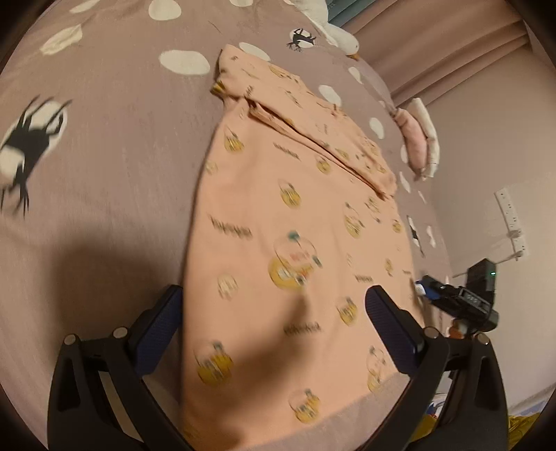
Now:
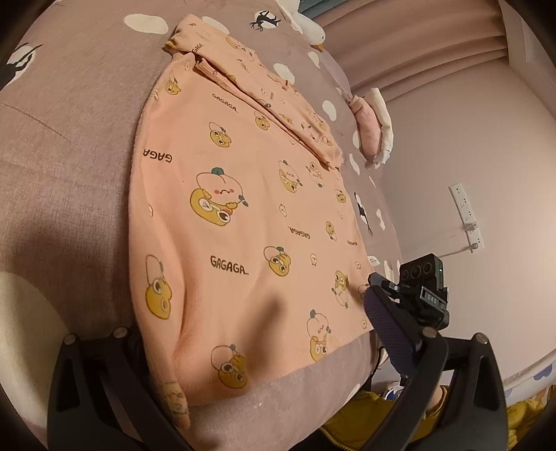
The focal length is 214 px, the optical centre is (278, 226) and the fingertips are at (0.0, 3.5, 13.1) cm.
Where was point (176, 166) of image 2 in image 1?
[256, 239]
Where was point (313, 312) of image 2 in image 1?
[372, 348]
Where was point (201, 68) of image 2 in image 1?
[256, 114]
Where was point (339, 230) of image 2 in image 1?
[396, 264]
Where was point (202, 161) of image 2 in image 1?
[278, 227]
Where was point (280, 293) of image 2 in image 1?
[349, 340]
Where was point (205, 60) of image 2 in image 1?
[259, 105]
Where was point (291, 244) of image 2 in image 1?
[357, 292]
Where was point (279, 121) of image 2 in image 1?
[337, 160]
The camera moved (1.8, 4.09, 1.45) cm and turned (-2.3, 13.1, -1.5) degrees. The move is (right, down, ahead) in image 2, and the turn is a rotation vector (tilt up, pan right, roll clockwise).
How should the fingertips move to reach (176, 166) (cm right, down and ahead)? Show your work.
Same point in image 1: (256, 239)
Lens distortion: too large to triangulate
Depth by eye ≈ 12.0 cm
Right of the camera ≈ -6.5 cm
Down from the camera ≈ -3.8 cm
Offset = (right, down, depth) − fingertips = (-6.5, -3.8, 12.0) − (0.0, 3.5, 13.1) = (-6.5, -7.3, -1.1) cm
Would the fingertips close on that exact spot? no
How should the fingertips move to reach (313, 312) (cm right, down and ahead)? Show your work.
Same point in image 1: (372, 348)
Lens distortion: too large to triangulate
Depth by eye ≈ 17.5 cm
Right of the camera ≈ 3.1 cm
Down from the camera ≈ 7.5 cm
Offset = (right, down, depth) − fingertips = (3.1, 7.5, 17.5) − (0.0, 3.5, 13.1) = (3.1, 4.0, 4.4) cm
Would the fingertips close on that exact spot? no
